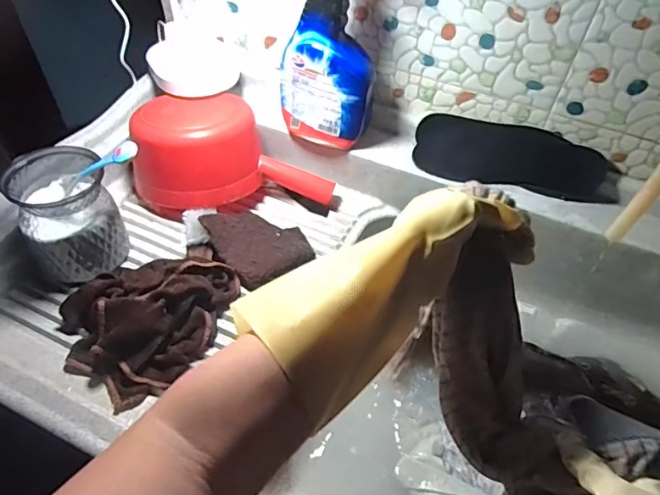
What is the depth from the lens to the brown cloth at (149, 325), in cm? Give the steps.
Edge pixels: (64, 301), (235, 299)
Physical span across the line of sight ≈ 18.6 cm
Span in pixels = √((235 - 64)² + (301 - 299)²) = 171 px
Focal length ≈ 490 px
Depth = focal length · physical span / span in pixels = 490 · 18.6 / 171 = 53.3 cm
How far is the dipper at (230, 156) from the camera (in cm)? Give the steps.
Edge pixels: (137, 195), (333, 182)
Physical span across the line of sight ≈ 27.2 cm
Span in pixels = √((333 - 137)² + (195 - 182)²) = 196 px
Depth = focal length · physical span / span in pixels = 490 · 27.2 / 196 = 68.0 cm
